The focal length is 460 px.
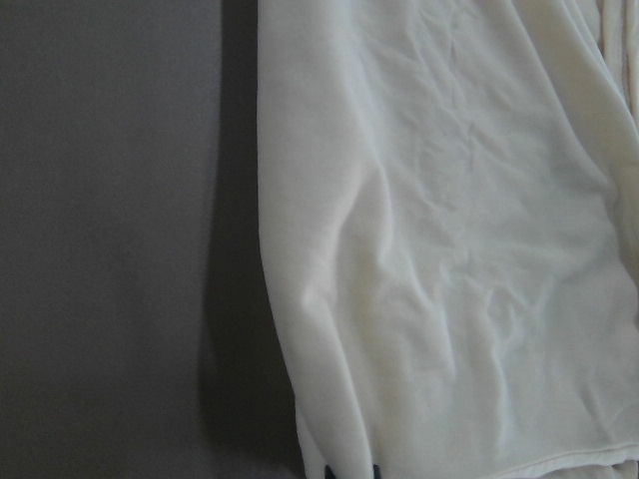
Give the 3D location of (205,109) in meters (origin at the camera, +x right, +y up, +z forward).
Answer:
(-0.041, 0.048, 0.167)

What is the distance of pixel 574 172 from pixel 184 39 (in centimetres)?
20.6

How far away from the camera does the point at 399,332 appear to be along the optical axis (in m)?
0.172

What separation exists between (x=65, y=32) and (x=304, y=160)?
86 mm

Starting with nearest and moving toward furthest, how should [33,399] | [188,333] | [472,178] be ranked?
[33,399] → [188,333] → [472,178]

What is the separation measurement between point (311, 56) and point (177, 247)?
81 millimetres

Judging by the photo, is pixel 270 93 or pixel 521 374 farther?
pixel 521 374

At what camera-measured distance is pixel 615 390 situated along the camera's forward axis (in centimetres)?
24.9

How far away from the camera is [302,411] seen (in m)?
0.146

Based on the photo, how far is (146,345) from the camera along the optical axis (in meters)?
0.148

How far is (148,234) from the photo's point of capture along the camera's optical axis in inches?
5.99

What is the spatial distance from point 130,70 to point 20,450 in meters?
0.121

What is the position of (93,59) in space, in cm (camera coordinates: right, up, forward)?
(-7.4, 6.0, 15.1)

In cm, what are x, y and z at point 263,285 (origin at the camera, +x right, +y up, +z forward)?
(-2.1, -1.6, 16.8)

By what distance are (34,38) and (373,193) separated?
0.397 ft

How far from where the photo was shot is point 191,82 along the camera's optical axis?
0.166m

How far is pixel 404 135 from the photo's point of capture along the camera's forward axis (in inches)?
7.55

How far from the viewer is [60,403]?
0.134m

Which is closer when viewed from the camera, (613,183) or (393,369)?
(393,369)

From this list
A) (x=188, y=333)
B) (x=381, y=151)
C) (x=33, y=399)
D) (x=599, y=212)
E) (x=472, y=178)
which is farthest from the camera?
(x=599, y=212)

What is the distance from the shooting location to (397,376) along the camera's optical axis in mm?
169

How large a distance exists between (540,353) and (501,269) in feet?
0.154

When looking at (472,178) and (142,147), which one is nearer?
(142,147)
